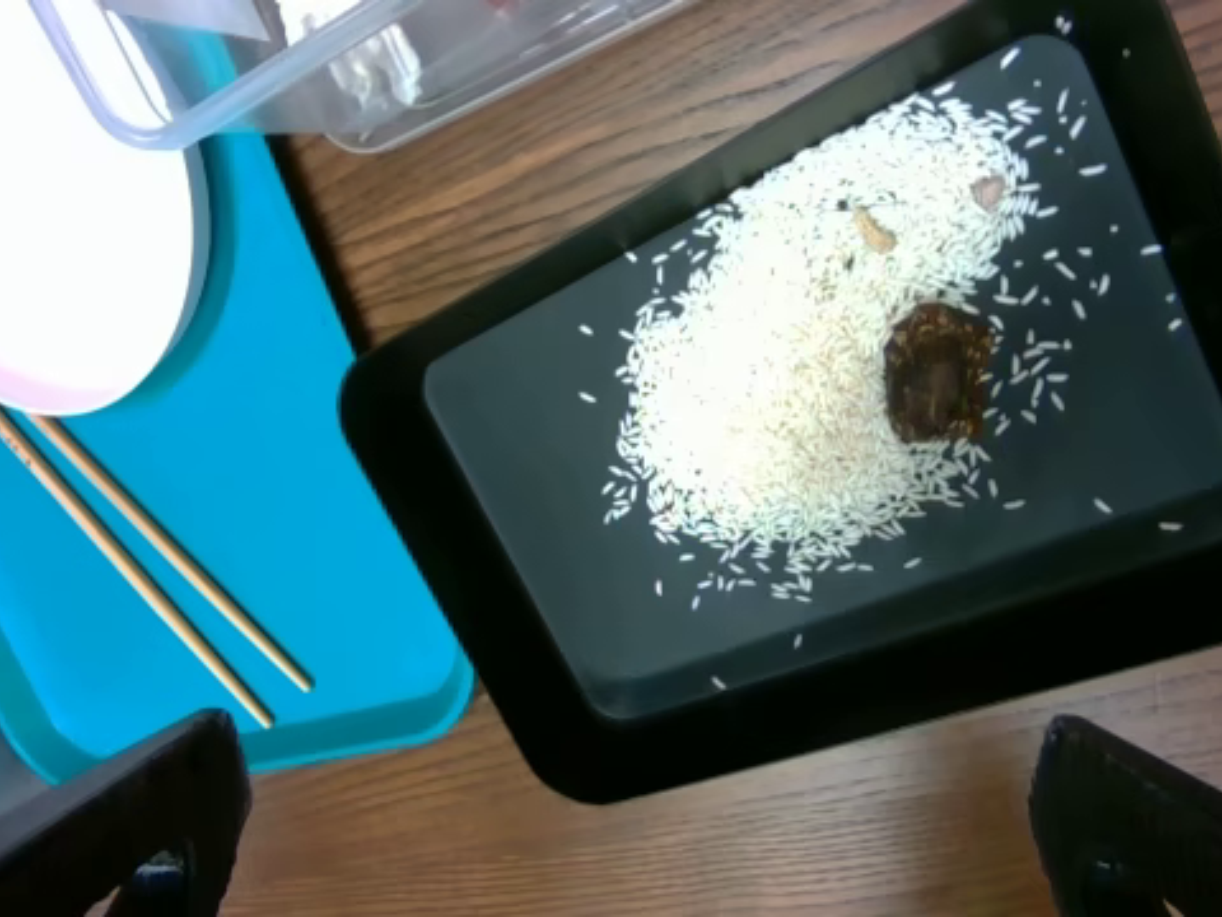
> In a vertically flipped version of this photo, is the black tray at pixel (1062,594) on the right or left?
right
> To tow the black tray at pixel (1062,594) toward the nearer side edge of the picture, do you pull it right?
yes
